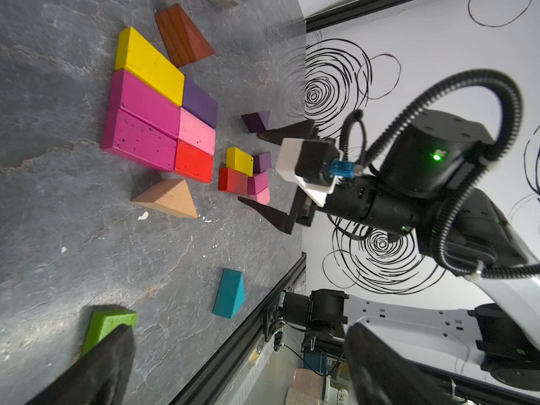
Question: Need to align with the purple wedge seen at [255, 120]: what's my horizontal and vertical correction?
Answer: Needs 28 millimetres right and 37 millimetres up to point at the purple wedge seen at [255, 120].

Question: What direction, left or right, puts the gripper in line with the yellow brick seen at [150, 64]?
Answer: Easy: left.

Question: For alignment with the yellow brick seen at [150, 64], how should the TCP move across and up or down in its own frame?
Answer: To center the yellow brick seen at [150, 64] on the tool axis, the gripper moves 72 millimetres left and 100 millimetres up.

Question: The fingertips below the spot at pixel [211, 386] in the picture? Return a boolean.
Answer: False.

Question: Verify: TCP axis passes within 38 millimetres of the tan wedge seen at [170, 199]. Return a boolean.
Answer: false

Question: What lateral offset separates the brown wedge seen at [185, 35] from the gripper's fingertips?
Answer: Just about 48 millimetres left.

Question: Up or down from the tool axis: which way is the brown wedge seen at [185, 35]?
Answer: To aim directly at the brown wedge seen at [185, 35], the end effector must shift, in its own frame, up.

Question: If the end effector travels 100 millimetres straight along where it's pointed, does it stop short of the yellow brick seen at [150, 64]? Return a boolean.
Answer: true

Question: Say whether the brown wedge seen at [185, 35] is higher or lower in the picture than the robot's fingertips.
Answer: In the picture, the brown wedge seen at [185, 35] appears higher than the robot's fingertips.

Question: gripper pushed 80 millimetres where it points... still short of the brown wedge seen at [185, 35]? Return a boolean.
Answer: true

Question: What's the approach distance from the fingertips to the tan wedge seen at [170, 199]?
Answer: Estimated 110 millimetres.

